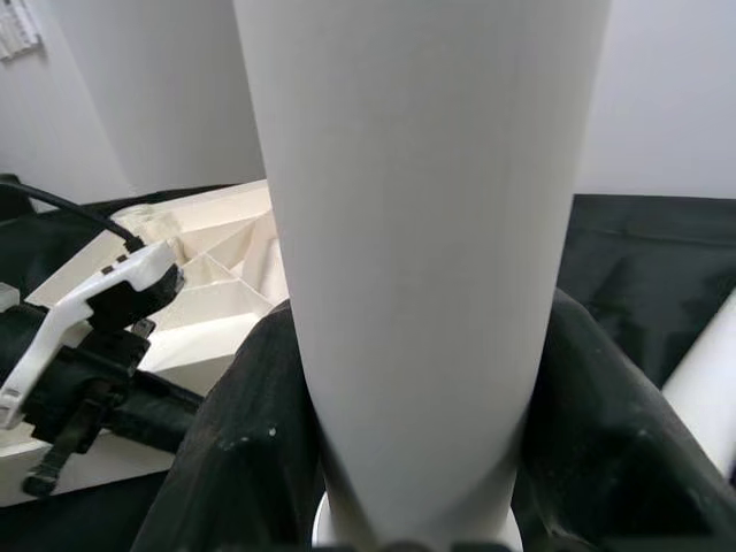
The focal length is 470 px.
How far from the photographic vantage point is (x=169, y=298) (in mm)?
239

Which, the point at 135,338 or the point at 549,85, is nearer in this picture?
the point at 549,85

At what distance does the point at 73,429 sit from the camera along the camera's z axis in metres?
0.226

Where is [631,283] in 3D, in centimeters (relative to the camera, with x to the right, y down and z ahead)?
(23.1, 1.2, 40.5)

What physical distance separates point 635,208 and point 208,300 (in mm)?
445

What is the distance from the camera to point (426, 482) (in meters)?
0.063

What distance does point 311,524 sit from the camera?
0.214 ft

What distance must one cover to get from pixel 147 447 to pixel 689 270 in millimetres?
439

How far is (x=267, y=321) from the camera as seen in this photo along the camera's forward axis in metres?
0.071

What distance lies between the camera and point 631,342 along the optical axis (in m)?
0.333

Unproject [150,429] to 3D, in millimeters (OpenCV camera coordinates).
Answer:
(-114, 84, 243)

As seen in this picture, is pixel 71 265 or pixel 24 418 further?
pixel 71 265

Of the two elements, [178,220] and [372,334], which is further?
[178,220]

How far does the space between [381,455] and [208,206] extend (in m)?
0.560

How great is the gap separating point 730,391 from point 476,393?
269mm

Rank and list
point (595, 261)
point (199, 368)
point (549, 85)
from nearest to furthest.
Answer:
point (549, 85) → point (199, 368) → point (595, 261)

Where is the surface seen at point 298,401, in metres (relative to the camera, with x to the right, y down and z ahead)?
(-0.009, 0.017, 0.062)

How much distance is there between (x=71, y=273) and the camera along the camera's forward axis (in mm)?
448

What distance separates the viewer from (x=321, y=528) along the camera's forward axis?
0.084 metres

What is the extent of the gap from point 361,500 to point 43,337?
0.690 feet

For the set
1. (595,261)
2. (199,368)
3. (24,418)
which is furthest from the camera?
(595,261)

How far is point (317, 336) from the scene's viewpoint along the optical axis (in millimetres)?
58
